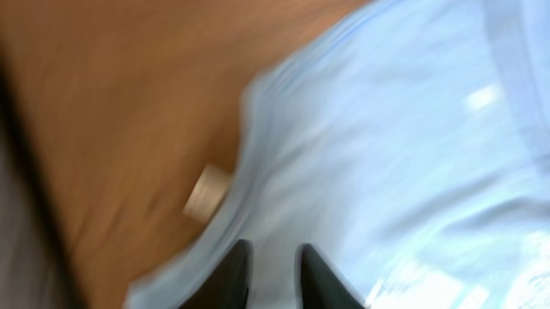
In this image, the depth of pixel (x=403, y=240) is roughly 8in.
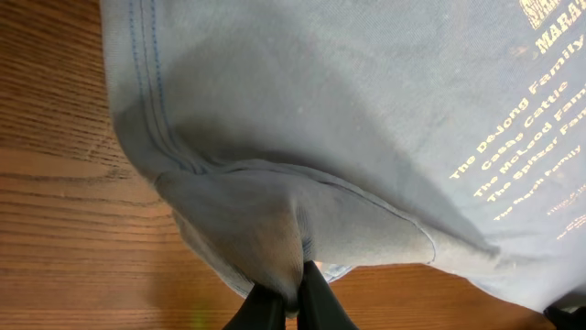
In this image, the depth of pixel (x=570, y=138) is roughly 9in.
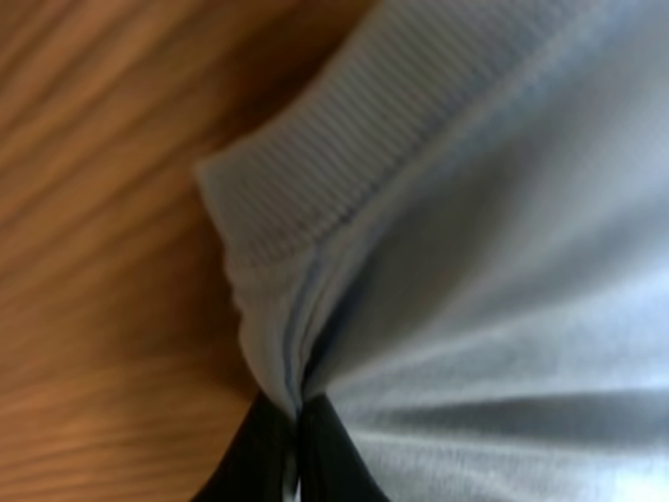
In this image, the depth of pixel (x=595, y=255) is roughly 3in.
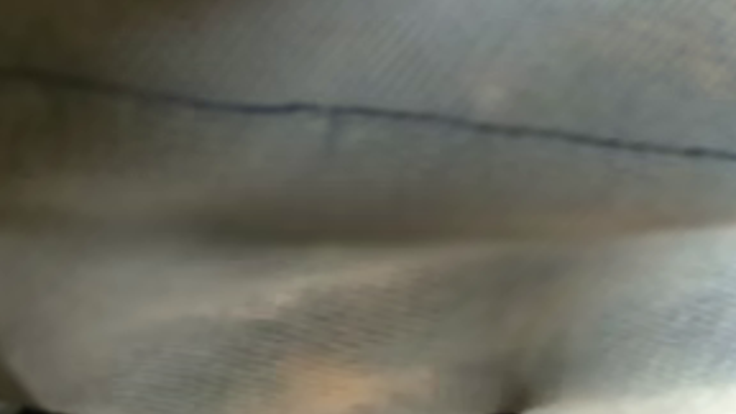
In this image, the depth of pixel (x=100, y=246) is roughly 3in.
